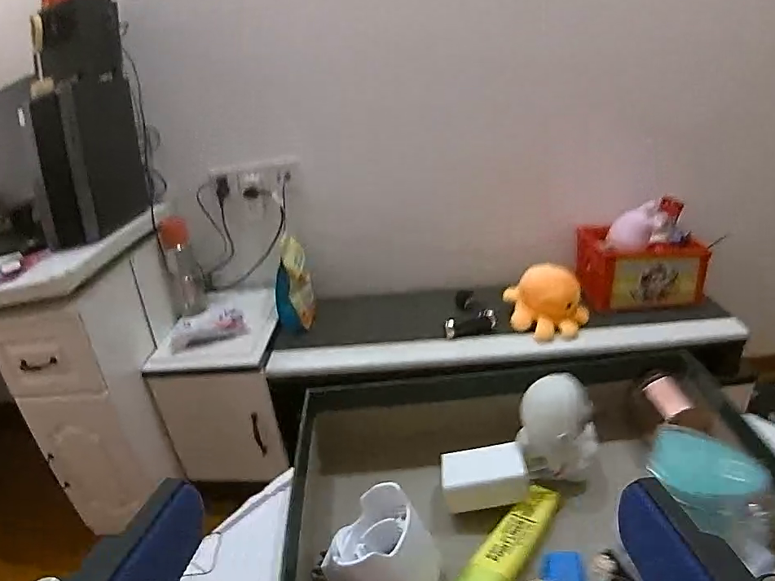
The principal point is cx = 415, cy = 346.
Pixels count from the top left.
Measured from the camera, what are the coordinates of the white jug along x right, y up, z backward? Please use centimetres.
[-1.0, -10.8, -23.6]
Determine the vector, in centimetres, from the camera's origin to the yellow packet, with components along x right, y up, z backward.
[5.4, -11.7, -25.2]
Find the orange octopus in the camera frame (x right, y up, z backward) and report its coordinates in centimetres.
[31.0, 8.4, -108.6]
